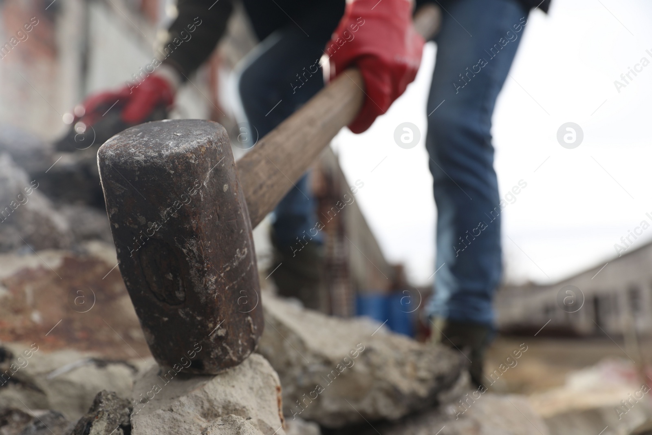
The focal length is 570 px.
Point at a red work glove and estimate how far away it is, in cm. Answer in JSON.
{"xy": [128, 101], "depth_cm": 103.5}
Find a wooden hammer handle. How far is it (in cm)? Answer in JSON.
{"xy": [307, 135], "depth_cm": 66.5}
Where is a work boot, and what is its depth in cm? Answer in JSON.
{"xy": [300, 273], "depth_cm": 114.5}
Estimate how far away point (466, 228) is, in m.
0.85
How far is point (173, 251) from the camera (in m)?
0.52
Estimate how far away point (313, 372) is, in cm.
77.3
